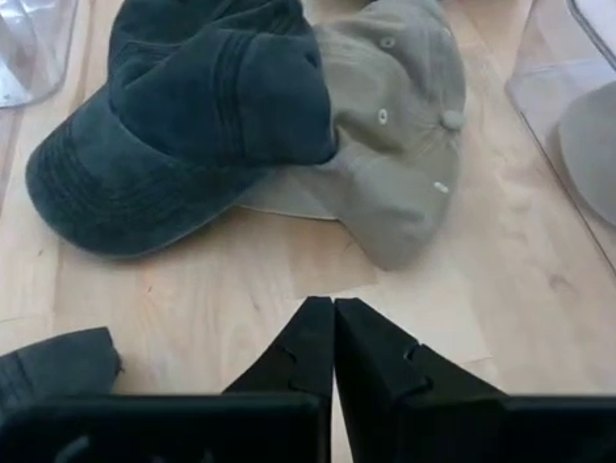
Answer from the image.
What's the distance between the point at (x=343, y=182) and the point at (x=579, y=292) in inches? Format: JSON
Answer:
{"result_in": 5.9}
How much distance lies between the point at (x=107, y=197) and the point at (x=593, y=392), point to point in inches? Format: JSON
Answer:
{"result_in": 11.3}
In this picture, how far from the camera is the point at (x=596, y=71) in inches? Format: JSON
Answer:
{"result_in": 9.0}
Can you tell how far the point at (x=593, y=392) is from the camera in inches? Format: JSON
Answer:
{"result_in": 8.8}
Work out how far the point at (x=579, y=292) is from the camera's viewpoint. (in inches) Format: JSON
Answer:
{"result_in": 9.7}
